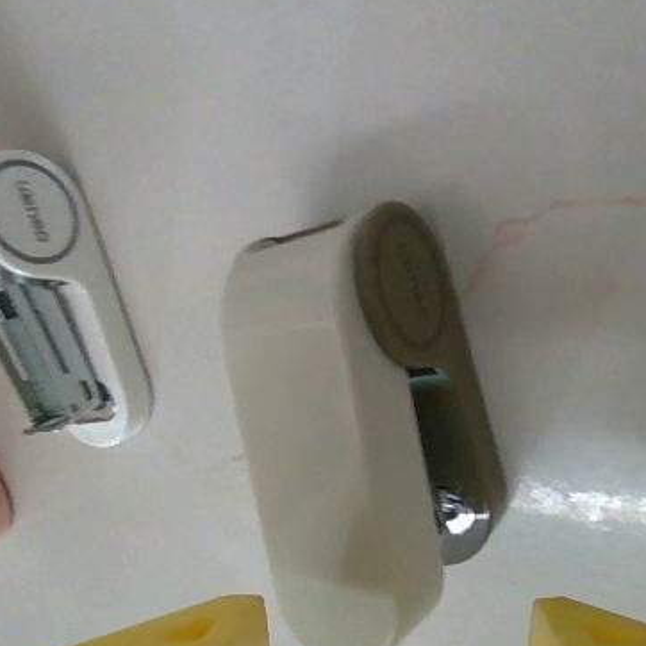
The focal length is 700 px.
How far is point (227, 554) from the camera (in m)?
0.17
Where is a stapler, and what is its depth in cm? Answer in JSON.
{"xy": [359, 400], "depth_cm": 9.5}
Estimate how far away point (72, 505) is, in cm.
19.2
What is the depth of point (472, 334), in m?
0.12
